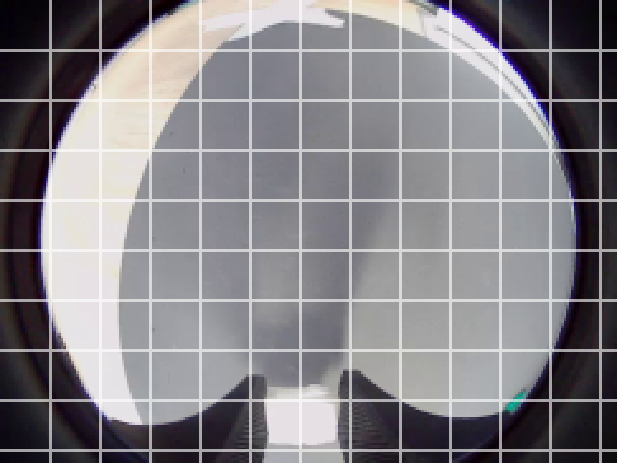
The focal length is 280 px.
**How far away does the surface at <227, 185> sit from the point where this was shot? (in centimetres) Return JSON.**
{"estimate_cm": 9.7}

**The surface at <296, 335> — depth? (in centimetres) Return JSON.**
{"estimate_cm": 9.4}

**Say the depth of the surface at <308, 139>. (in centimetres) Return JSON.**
{"estimate_cm": 9.6}

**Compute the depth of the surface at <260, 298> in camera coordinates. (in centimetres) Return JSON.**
{"estimate_cm": 9.5}

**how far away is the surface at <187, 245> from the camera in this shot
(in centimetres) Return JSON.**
{"estimate_cm": 9.7}

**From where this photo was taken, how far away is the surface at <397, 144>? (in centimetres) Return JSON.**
{"estimate_cm": 9.4}

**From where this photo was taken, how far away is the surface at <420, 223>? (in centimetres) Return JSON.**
{"estimate_cm": 9.3}

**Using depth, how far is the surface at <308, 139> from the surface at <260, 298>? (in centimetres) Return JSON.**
{"estimate_cm": 6.0}

